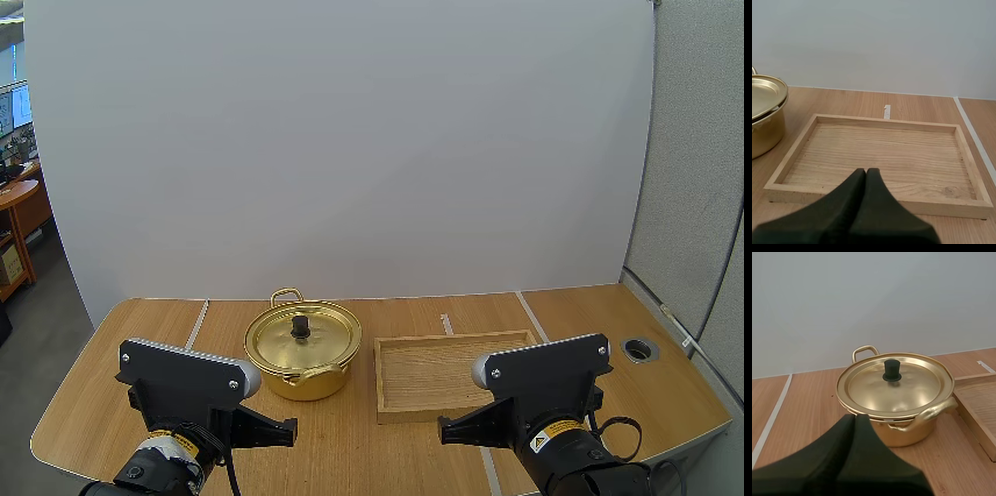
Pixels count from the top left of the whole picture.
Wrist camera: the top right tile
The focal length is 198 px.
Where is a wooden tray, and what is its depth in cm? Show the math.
Pixel: (877, 157)
Opposite edges: (784, 157), (978, 172)
Size in pixels = sqrt((978 - 784)^2 + (172 - 157)^2) = 195 px
Real size: about 26.0 cm
Depth = focal length * real size / size in pixels = 198 * 26.0 / 195 = 26.4 cm
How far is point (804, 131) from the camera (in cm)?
31.0
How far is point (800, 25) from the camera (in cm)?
40.1
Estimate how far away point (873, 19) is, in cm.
39.0
